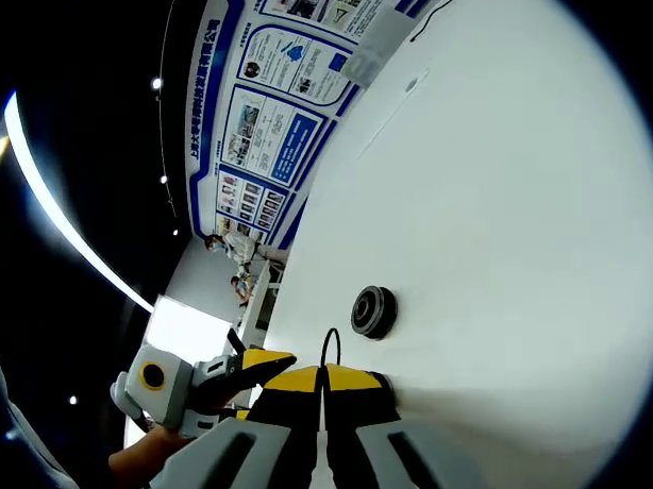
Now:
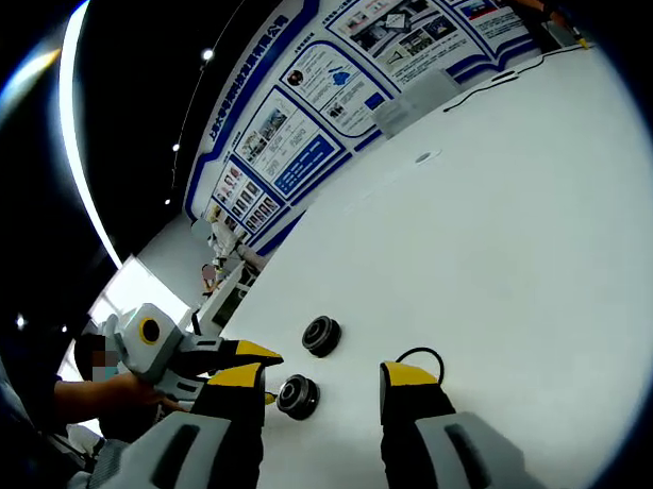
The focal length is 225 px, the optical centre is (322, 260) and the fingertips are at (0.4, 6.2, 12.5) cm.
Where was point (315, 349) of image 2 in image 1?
[371, 331]
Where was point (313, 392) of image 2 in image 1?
[385, 389]
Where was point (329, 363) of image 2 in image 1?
[392, 343]
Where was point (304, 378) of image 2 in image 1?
[368, 372]
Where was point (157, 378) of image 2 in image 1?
[179, 423]
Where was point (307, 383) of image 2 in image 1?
[374, 376]
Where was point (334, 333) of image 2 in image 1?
[389, 304]
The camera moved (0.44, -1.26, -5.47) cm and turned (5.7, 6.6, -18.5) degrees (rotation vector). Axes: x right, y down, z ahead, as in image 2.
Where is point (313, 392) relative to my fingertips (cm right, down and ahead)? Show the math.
Match in image 1: (385, 389)
Lens distortion: noticeable, but triangulation still works here
Without the rotation = (385, 389) rotated by (-5.7, -6.6, 18.5) degrees = (312, 428)
Parallax in y = 428 - 392 = 36 px
Pixels from centre = 428 - 260 = 168 px
Depth = (focal length * move down - pixels from centre * move ahead) / parallax = (225 * (-1.26) - 168 * (-5.47)) / 36 = (-283.5 - (-918.96)) / 36 = 635.46 / 36 = 17.7 cm
Right of the camera: about -0.8 cm
Down from the camera: about 12.0 cm
From the fingertips = (right, down, depth) - fingertips = (-0.8, 12.0, 17.7) - (0.4, 6.2, 12.5) = (-1.2, 5.8, 5.2) cm
Between the fingers? no
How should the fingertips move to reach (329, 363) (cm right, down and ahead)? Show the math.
Match in image 1: (392, 343)
Lens distortion: small
Without the rotation = (392, 343) rotated by (-5.7, -6.6, 18.5) degrees = (333, 382)
Parallax in y = 382 - 363 = 19 px
Pixels from centre = 382 - 260 = 122 px
Depth = (focal length * move down - pixels from centre * move ahead) / parallax = (225 * (-1.26) - 122 * (-5.47)) / 19 = (-283.5 - (-667.34)) / 19 = 383.84 / 19 = 20.2 cm
Right of the camera: about 0.7 cm
Down from the camera: about 10.0 cm
From the fingertips = (right, down, depth) - fingertips = (0.7, 10.0, 20.2) - (0.4, 6.2, 12.5) = (0.3, 3.8, 7.7) cm
Between the fingers? no
